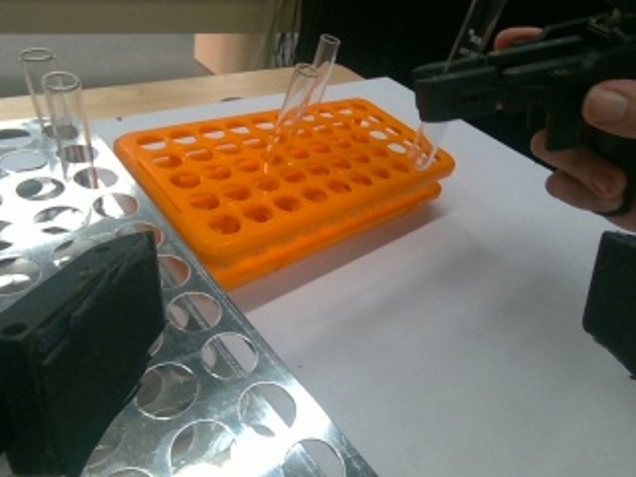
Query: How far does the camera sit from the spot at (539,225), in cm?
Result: 41.4 cm
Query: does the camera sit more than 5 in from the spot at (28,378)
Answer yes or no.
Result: no
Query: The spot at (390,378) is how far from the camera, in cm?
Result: 24.6 cm
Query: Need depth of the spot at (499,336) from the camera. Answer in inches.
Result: 11.4 in
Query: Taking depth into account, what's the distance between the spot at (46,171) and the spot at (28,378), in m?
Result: 0.176 m
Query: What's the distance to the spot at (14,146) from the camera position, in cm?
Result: 21.0 cm
